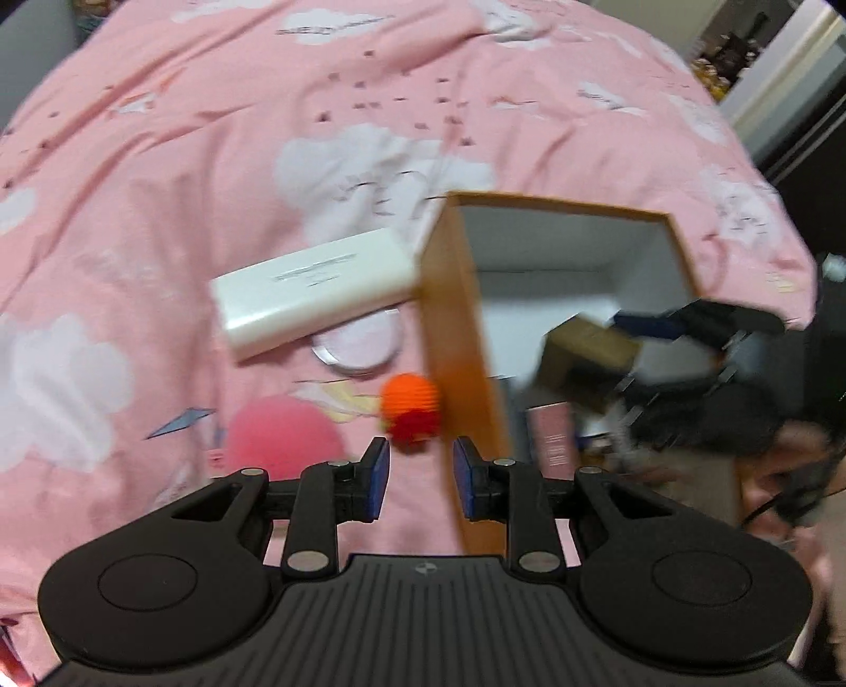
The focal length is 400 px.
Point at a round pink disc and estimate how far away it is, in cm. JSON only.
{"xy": [359, 343], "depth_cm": 30.9}
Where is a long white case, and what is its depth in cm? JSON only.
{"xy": [314, 291], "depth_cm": 28.2}
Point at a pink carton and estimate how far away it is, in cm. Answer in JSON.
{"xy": [552, 438], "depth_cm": 23.3}
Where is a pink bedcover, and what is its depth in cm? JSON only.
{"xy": [212, 131], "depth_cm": 27.0}
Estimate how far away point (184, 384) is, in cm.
22.2
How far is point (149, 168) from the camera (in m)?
0.22
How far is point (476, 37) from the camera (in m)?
0.51
